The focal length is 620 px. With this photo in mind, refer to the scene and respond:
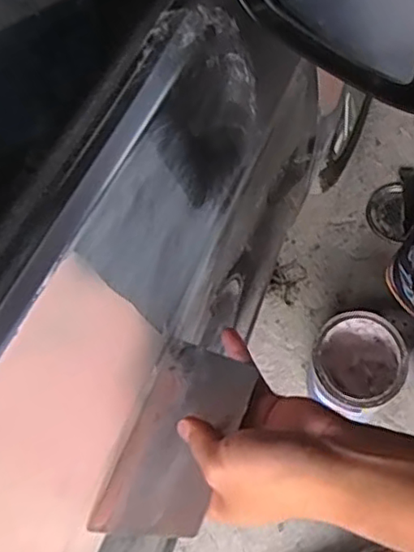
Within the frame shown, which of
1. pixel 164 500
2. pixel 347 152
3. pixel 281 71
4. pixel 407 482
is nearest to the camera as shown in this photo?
pixel 407 482

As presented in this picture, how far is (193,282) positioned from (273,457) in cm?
18.8

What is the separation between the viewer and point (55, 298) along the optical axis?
38.9cm

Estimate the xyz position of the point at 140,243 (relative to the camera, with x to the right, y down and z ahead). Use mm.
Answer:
(-47, -26, 452)

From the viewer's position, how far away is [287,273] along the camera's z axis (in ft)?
4.570

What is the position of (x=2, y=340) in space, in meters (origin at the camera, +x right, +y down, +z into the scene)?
(-0.111, 0.032, 0.366)

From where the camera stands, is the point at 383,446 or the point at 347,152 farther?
the point at 347,152

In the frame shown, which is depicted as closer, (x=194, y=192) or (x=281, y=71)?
(x=194, y=192)

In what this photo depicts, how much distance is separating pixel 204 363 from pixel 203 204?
4.97 inches

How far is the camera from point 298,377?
132.2cm

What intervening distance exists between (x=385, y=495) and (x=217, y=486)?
0.330 feet

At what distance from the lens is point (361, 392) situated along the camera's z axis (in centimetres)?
120.0

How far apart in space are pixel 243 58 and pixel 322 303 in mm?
913

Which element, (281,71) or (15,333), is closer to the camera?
(15,333)

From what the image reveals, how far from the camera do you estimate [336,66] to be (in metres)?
0.387

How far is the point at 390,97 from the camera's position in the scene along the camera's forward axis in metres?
0.366

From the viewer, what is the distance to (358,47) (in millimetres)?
489

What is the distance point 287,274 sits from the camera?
139.3 cm

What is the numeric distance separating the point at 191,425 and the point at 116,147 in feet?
0.644

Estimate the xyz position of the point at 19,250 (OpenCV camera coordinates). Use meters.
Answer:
(-0.107, -0.017, 0.371)

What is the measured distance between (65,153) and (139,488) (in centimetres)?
24.2

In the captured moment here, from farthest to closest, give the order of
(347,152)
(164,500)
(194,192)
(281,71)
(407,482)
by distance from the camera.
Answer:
(347,152)
(281,71)
(194,192)
(164,500)
(407,482)

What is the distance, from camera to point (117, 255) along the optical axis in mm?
434
